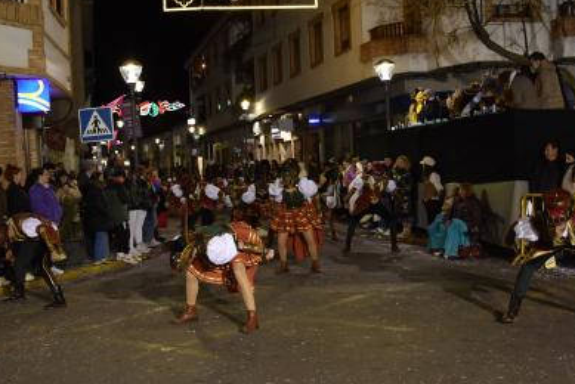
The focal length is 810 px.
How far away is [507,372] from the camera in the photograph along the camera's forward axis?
6.28m

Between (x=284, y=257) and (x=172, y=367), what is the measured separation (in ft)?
18.8

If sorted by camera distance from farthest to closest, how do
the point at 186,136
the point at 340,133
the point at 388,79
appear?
the point at 186,136, the point at 340,133, the point at 388,79

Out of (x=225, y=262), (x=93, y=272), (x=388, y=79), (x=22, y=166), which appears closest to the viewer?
(x=225, y=262)

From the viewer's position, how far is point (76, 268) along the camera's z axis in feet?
44.5

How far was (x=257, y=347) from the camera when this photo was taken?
7271 millimetres

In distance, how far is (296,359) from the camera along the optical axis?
6787 millimetres

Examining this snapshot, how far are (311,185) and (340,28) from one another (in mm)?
19404

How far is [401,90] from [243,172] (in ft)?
22.1

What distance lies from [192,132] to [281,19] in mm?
17108

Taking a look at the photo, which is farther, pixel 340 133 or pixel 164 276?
pixel 340 133

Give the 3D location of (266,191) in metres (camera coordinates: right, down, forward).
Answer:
(-0.38, -0.01, 14.66)

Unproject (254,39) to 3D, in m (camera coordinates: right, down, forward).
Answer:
(-1.80, -8.41, 44.79)

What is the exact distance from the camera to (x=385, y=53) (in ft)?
87.7

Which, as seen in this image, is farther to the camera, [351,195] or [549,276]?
[351,195]

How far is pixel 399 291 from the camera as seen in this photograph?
10.2m

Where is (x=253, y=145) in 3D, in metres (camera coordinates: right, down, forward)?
(-2.08, -2.83, 49.38)

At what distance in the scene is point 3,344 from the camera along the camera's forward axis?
7737mm

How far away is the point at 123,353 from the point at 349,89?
24.3 m

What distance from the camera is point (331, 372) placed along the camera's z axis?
6342mm

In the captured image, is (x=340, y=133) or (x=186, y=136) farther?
(x=186, y=136)

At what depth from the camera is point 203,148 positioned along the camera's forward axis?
2676 inches

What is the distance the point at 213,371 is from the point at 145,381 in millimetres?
572
